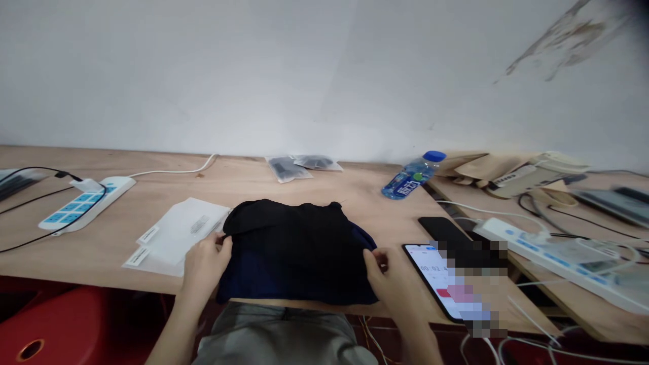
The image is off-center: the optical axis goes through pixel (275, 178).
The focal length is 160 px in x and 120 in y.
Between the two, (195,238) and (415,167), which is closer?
(195,238)

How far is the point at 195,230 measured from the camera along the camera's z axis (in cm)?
39.9

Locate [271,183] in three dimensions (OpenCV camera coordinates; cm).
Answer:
(-1.3, 2.2, 54.9)

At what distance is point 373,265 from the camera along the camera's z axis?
0.897ft

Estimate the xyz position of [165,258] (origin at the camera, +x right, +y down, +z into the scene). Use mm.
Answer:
(-243, 234, 360)

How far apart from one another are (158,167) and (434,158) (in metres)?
0.86

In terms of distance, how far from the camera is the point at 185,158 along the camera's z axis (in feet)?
2.25

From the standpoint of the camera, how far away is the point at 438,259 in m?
0.35

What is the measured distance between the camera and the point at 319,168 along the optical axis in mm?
601

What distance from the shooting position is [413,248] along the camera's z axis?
370 millimetres

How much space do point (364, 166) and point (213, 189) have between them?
599 mm

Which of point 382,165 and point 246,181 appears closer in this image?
point 246,181

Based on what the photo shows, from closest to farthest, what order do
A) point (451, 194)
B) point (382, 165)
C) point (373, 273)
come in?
point (373, 273) → point (451, 194) → point (382, 165)

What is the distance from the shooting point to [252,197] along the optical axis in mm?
494

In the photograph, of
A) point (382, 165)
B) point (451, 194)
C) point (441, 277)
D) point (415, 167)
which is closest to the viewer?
point (441, 277)

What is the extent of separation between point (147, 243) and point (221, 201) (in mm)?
208

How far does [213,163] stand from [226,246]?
45.2cm

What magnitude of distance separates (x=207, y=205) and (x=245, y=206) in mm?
108

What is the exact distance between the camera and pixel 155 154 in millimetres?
703

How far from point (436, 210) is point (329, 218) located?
344 mm

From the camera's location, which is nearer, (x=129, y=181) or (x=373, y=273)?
(x=373, y=273)

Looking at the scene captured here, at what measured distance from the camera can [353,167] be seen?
655 mm

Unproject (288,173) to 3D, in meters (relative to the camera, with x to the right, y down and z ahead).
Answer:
(0.048, -0.027, 0.573)
